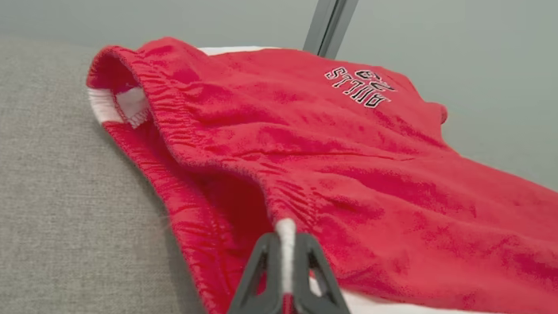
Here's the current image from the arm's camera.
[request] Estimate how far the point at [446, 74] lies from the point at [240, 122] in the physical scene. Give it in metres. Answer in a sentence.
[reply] The estimated distance from the point at [446, 74] to the point at [240, 122] is 0.680m.
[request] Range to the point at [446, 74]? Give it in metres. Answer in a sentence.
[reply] The point at [446, 74] appears at a camera distance of 0.784m.
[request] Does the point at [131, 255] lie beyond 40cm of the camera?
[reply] no
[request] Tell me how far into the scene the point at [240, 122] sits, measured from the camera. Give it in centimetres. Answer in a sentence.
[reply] Relative to the camera, the point at [240, 122] sits at a depth of 22.2cm.
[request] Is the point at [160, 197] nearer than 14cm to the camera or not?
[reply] no
